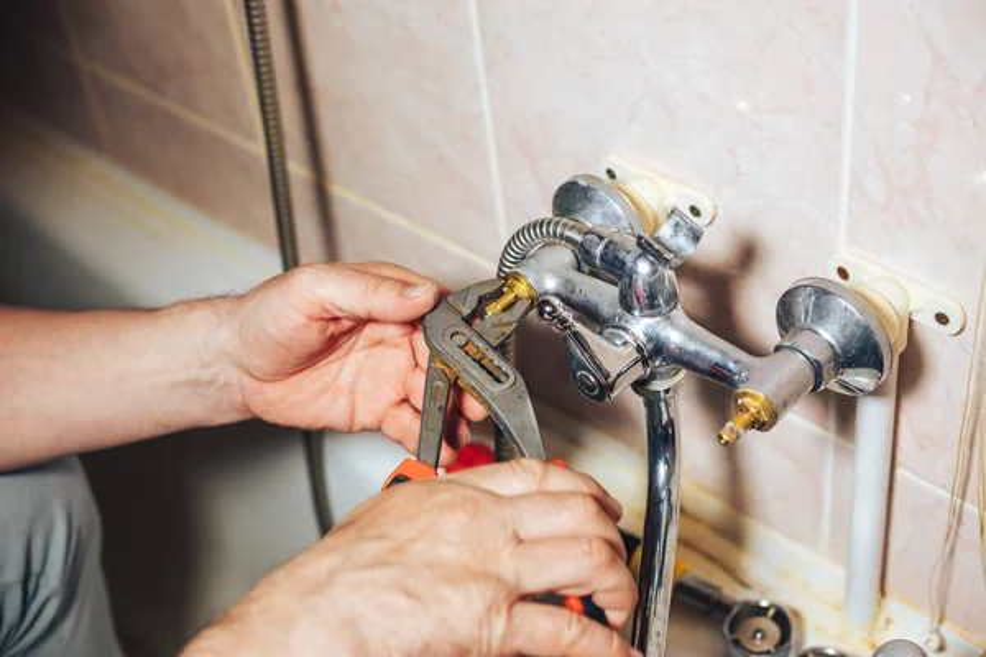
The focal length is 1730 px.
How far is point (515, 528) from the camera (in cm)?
91.6
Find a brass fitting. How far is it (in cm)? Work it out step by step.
Position in the image: (748, 416)
Edge pixels: (720, 442), (766, 398)
Size in pixels = sqrt((766 - 720)^2 + (442 - 398)^2) = 64 px
True size: about 3.3 cm
Distance from the camera = focal length * true size / size in pixels = 1730 * 3.3 / 64 = 89.2 cm
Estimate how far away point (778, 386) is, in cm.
89.4
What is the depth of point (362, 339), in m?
1.130
